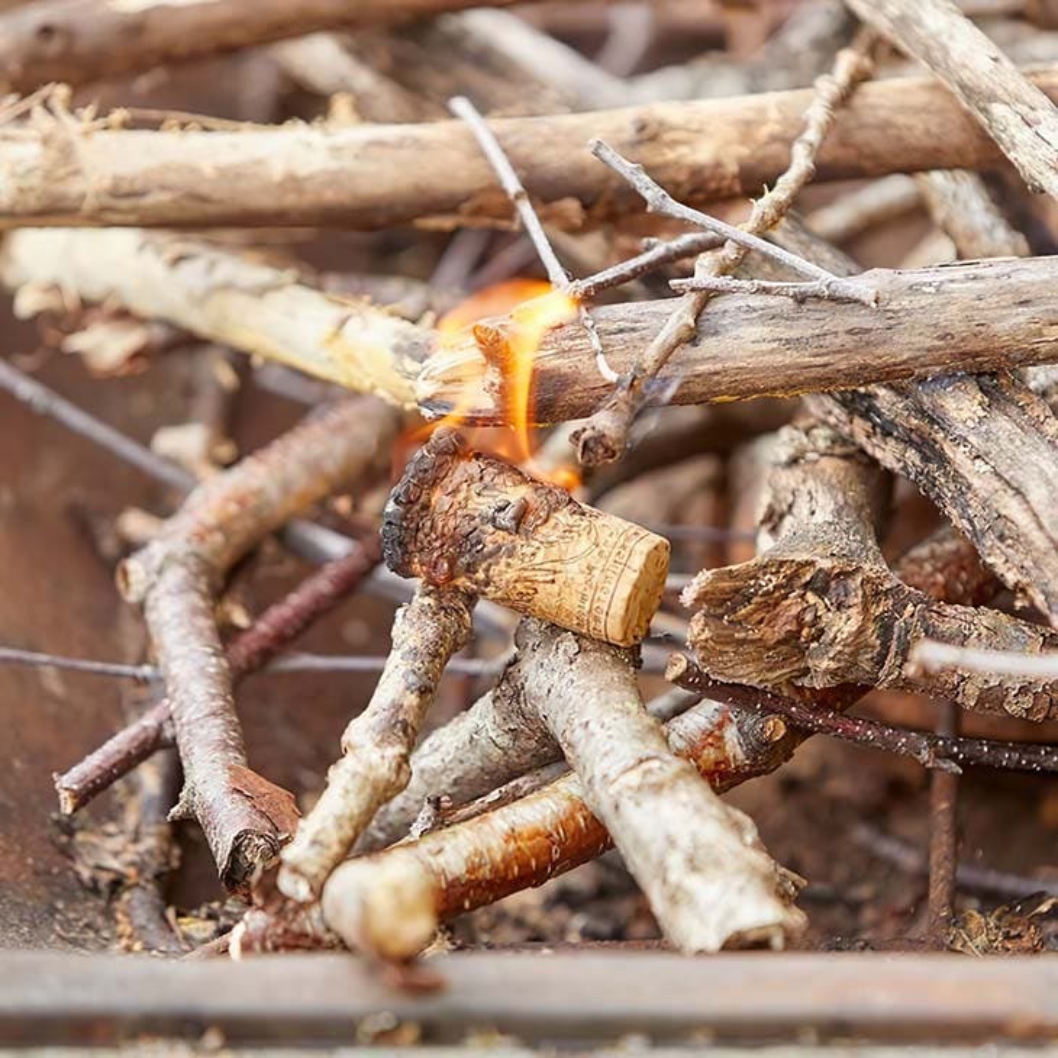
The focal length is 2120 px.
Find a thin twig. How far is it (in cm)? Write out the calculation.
Position in the image: (726, 260)
Endpoints: (579, 457), (863, 34)
Apparent size = sqrt((863 - 579)^2 + (457 - 34)^2) = 509 px
Physical size: about 8.2 cm
Depth = focal length * physical size / apparent size = 2120 * 8.2 / 509 = 34.2 cm
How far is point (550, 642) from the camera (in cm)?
33.0
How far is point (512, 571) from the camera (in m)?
0.32
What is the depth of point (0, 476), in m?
0.47
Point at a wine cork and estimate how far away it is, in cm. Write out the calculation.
Position in the image: (522, 542)
Endpoints: (394, 490), (658, 600)
Apparent size = sqrt((658 - 394)^2 + (600 - 490)^2) = 286 px
Physical size: about 4.4 cm
Depth = focal length * physical size / apparent size = 2120 * 4.4 / 286 = 32.6 cm
